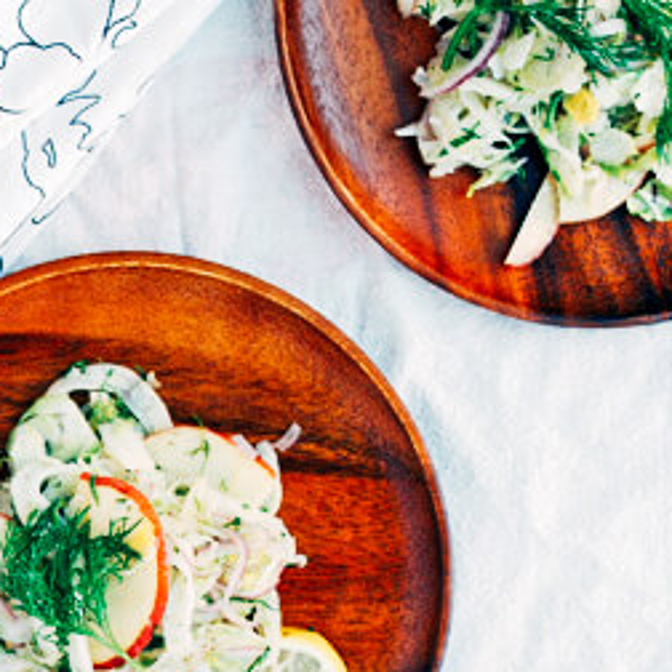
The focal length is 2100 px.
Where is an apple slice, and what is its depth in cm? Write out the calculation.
Position in the image: (140, 577)
Edges: (116, 478), (140, 652)
Apparent size = sqrt((140 - 116)^2 + (652 - 478)^2) = 176 px
Physical size: about 6.5 cm
Depth = focal length * physical size / apparent size = 2100 * 6.5 / 176 = 77.6 cm
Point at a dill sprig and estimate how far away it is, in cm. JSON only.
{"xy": [577, 4], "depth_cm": 79.5}
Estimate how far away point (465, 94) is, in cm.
80.7
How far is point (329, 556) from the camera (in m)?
0.83
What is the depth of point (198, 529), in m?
0.80
